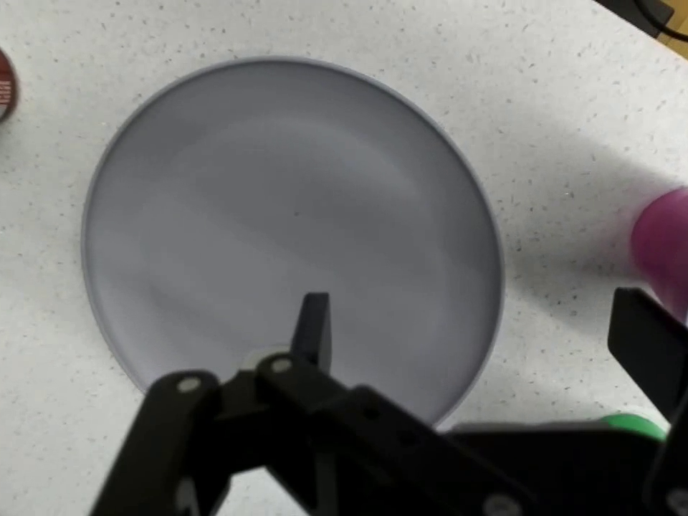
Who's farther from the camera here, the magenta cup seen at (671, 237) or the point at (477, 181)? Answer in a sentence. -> Checking the magenta cup seen at (671, 237) against the point at (477, 181), the farther from the camera turns out to be the point at (477, 181).
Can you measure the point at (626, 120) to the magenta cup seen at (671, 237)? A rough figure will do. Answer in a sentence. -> The distance separating the point at (626, 120) and the magenta cup seen at (671, 237) is roughly 8 centimeters.
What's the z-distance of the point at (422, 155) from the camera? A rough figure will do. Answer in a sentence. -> From the viewpoint of this photo, the point at (422, 155) is 29 centimeters away.
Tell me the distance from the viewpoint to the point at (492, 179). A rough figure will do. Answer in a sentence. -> From the viewpoint of this photo, the point at (492, 179) is 30 centimeters away.
